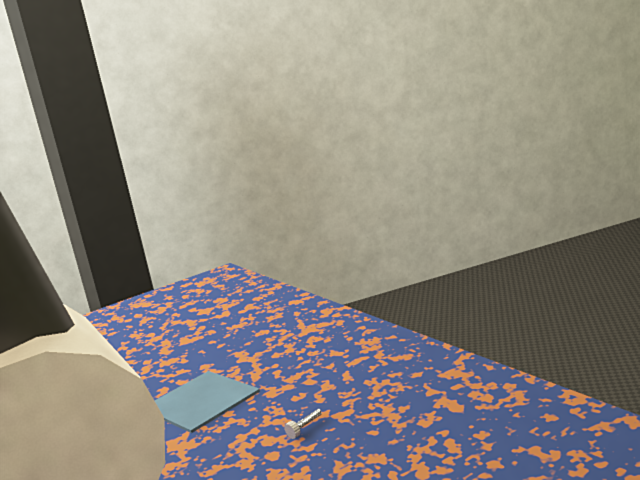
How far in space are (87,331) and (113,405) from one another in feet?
0.171

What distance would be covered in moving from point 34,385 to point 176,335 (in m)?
0.475

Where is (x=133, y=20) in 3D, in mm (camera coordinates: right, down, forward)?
(-688, -810, 2683)

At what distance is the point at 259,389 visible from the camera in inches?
23.72

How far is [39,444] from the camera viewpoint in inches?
11.29

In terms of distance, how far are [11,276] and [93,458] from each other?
82mm

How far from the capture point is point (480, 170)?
3299 millimetres

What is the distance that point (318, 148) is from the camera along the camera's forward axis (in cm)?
302.4

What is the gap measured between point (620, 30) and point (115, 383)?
357.3 cm

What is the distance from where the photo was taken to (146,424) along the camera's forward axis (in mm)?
308

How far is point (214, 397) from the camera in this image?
601mm

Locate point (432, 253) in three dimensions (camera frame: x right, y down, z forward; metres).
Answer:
(0.512, 0.061, 3.310)

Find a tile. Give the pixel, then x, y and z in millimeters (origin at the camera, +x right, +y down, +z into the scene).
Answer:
(203, 400), at (-96, 132, 599)

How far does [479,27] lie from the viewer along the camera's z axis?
314.4 centimetres

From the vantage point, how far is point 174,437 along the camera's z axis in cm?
55.6

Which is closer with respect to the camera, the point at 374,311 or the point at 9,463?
the point at 9,463

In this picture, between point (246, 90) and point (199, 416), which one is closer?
point (199, 416)

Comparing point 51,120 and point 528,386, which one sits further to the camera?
point 51,120
